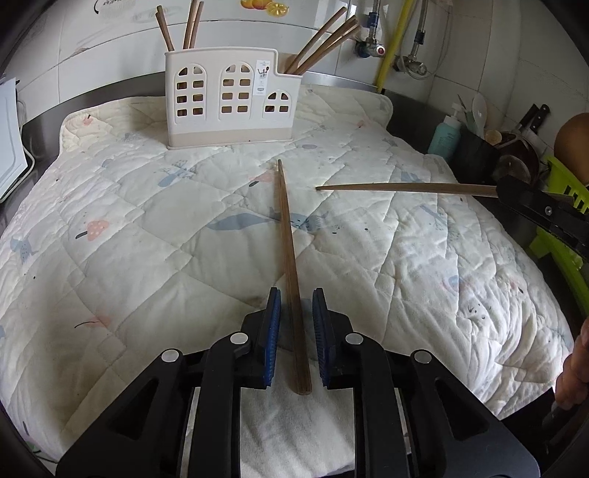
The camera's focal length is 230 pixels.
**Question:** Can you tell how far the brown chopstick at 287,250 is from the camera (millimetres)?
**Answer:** 160 millimetres

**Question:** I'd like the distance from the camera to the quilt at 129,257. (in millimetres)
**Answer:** 131 millimetres

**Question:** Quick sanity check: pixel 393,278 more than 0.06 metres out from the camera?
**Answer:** yep

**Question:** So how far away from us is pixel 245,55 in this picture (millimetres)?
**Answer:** 212 millimetres

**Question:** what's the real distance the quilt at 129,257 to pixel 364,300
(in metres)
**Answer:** 0.168 metres

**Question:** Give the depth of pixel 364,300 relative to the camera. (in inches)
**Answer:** 5.5 inches

